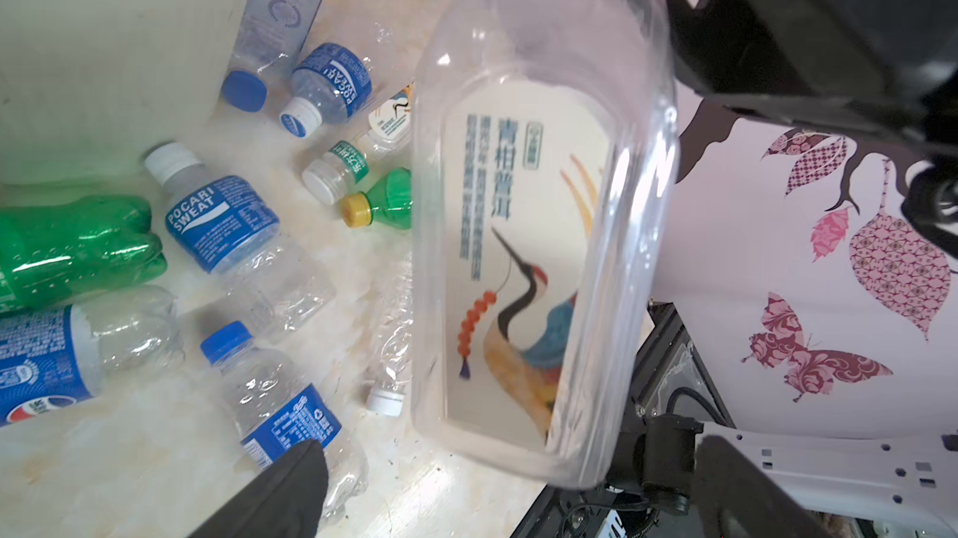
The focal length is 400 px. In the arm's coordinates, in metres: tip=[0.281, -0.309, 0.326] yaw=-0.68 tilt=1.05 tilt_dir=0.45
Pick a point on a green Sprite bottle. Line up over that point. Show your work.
Green Sprite bottle: at (83, 233)
Where the gripper would land: (487, 465)
Offset right in the picture ≈ -0.138 m
Offset up in the picture ≈ 0.117 m
Picture right, in the arm's axes = (cos(yaw), sin(yaw)) = (cos(-0.68), sin(-0.68)) = (0.778, -0.629)
Picture up, in the arm's axes = (-sin(yaw), cos(yaw)) = (0.629, 0.778)
Move = offset right × picture right + offset up × picture up = -0.138 × (0.778, -0.629) + 0.117 × (0.629, 0.778) = (-0.034, 0.178) m
New position = tip + move = (0.281, -0.309) + (-0.034, 0.178) = (0.247, -0.131) m
Distance to move = √((-0.034)² + 0.178²) = 0.181 m
Lined up to begin with (within 0.02 m)? 0.181 ≥ 0.02, so no
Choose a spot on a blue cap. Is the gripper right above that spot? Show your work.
Blue cap: at (231, 337)
Where the gripper would land: (487, 465)
Offset right in the picture ≈ -0.046 m
Offset up in the picture ≈ 0.071 m
Picture right, in the arm's axes = (cos(yaw), sin(yaw)) = (cos(-0.68), sin(-0.68)) = (0.778, -0.629)
Picture up, in the arm's axes = (-sin(yaw), cos(yaw)) = (0.629, 0.778)
Move = offset right × picture right + offset up × picture up = -0.046 × (0.778, -0.629) + 0.071 × (0.629, 0.778) = (0.009, 0.084) m
New position = tip + move = (0.281, -0.309) + (0.009, 0.084) = (0.290, -0.225) m
Distance to move = √(0.009² + 0.084²) = 0.084 m
Lined up (within 0.02 m)? 0.084 ≥ 0.02, so no
